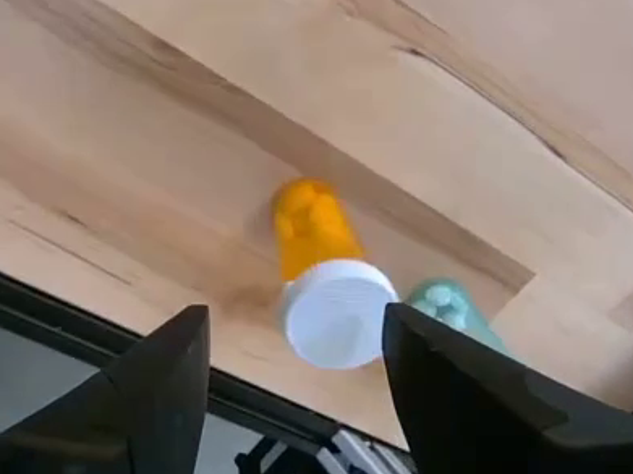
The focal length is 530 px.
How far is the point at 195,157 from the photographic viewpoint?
15.8cm

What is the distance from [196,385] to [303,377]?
0.125 m

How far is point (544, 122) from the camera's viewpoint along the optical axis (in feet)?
0.570

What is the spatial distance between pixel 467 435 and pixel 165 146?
0.117 meters

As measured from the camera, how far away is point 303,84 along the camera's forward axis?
15.4cm

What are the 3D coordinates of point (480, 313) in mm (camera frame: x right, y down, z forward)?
(60, 28, 204)

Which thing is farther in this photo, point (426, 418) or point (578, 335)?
point (578, 335)

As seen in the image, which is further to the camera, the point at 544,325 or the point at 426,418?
the point at 544,325

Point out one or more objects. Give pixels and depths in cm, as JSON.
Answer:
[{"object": "upright orange bottle", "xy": [327, 287], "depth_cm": 11.5}]

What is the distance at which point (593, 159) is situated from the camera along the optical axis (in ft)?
0.602

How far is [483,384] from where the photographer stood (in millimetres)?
73

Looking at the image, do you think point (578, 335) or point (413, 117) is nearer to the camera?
point (413, 117)

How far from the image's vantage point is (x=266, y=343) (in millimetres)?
197

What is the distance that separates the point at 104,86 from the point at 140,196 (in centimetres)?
3.5

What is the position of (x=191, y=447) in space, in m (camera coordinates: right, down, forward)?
(-0.021, 0.035, 0.085)

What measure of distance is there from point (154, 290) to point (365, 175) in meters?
0.081

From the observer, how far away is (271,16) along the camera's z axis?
0.469ft

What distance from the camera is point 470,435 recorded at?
7.4 centimetres
